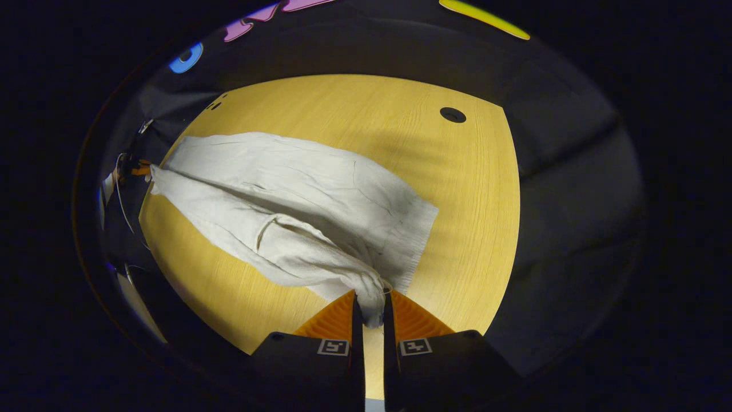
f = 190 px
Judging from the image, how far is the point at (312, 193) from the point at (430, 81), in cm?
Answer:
Around 42.4 centimetres.
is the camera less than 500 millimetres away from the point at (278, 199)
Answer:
yes
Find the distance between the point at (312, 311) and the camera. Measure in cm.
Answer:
It's about 18.6 centimetres away.
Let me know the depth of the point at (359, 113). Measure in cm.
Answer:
Roughly 30.5 centimetres from the viewpoint.
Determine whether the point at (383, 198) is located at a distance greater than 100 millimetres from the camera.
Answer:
yes
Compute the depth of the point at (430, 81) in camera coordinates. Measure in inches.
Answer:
Depth: 13.0 inches.
